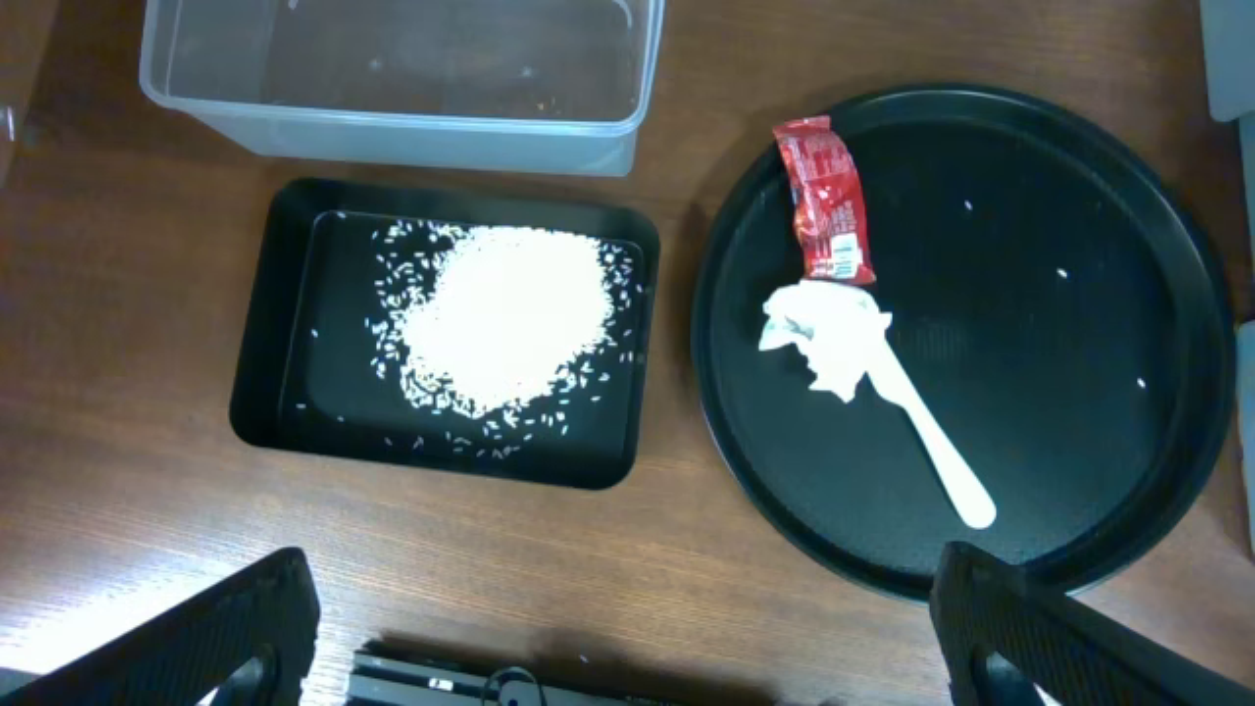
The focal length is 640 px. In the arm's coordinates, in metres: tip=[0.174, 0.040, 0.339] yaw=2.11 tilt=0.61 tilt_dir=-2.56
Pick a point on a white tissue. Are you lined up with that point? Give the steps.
White tissue: pixel (826, 316)
Where the gripper would land if lowered vertically: (642, 481)
Offset right in the picture ≈ 0.121 m
Offset up in the picture ≈ 0.108 m
Picture right, in the arm's axes = (cos(yaw), sin(yaw)) = (cos(2.11), sin(2.11)) = (-0.513, 0.858)
Picture up, in the arm's axes = (-sin(yaw), cos(yaw)) = (-0.858, -0.513)
Move = offset right × picture right + offset up × picture up = 0.121 × (-0.513, 0.858) + 0.108 × (-0.858, -0.513) = (-0.155, 0.048) m
New position = tip + move = (0.174, 0.040) + (-0.155, 0.048) = (0.019, 0.088) m
Distance to move = √((-0.155)² + 0.048²) = 0.162 m
Lined up (within 0.02 m)? 0.162 ≥ 0.02, so no
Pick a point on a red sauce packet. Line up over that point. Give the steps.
Red sauce packet: pixel (830, 218)
Where the gripper would land if lowered vertically: (642, 481)
Offset right in the picture ≈ 0.128 m
Offset up in the picture ≈ 0.176 m
Picture right, in the arm's axes = (cos(yaw), sin(yaw)) = (cos(2.11), sin(2.11)) = (-0.513, 0.858)
Picture up, in the arm's axes = (-sin(yaw), cos(yaw)) = (-0.858, -0.513)
Move = offset right × picture right + offset up × picture up = 0.128 × (-0.513, 0.858) + 0.176 × (-0.858, -0.513) = (-0.217, 0.020) m
New position = tip + move = (0.174, 0.040) + (-0.217, 0.020) = (-0.043, 0.060) m
Distance to move = √((-0.217)² + 0.020²) = 0.218 m
Lined up before moving (within 0.02 m)? 0.218 ≥ 0.02, so no
